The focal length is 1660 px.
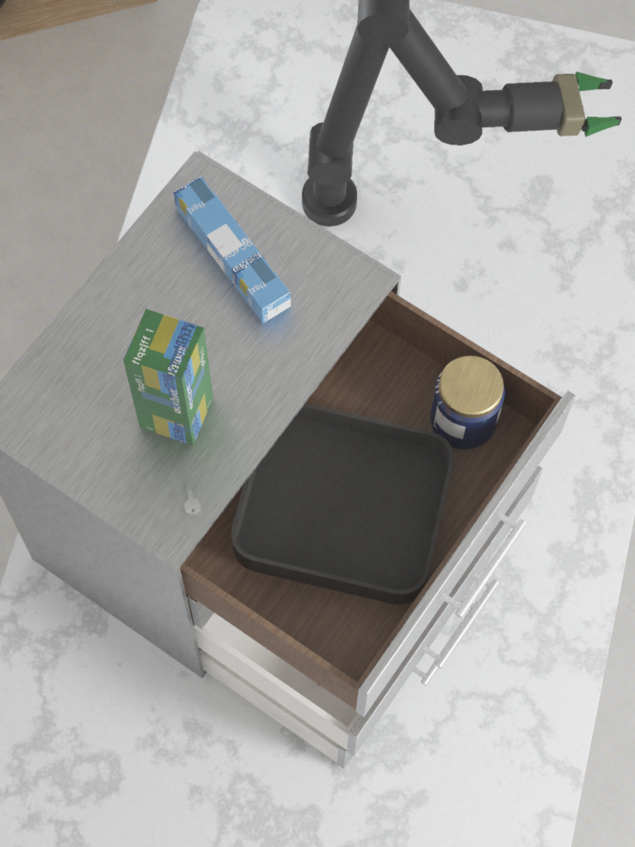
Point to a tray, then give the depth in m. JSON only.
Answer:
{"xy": [346, 505], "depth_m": 2.121}

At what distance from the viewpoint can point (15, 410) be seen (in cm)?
203.1

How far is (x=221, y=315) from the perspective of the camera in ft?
6.831

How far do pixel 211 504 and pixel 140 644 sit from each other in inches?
21.72

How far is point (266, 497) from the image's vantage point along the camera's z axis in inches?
83.65

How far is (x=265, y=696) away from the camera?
7.652 ft

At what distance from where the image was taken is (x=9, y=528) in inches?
134.49

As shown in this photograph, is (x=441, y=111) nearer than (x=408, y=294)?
Yes

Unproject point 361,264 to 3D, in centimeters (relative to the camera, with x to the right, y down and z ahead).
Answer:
(5.6, -20.2, 211.1)

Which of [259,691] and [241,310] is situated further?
[259,691]

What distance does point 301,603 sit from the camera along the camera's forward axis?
81.69 inches

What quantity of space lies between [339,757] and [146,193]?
39.37 inches

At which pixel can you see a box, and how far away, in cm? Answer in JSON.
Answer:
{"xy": [169, 376], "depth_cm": 183.6}

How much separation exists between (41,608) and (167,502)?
58.3 cm

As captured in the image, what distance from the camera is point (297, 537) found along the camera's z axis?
2105 millimetres

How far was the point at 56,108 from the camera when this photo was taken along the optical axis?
380.0 cm

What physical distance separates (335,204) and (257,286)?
690 mm

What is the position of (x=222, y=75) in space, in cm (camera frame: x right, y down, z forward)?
(-16.4, -59.6, 284.9)

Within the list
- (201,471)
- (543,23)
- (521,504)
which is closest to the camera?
(201,471)
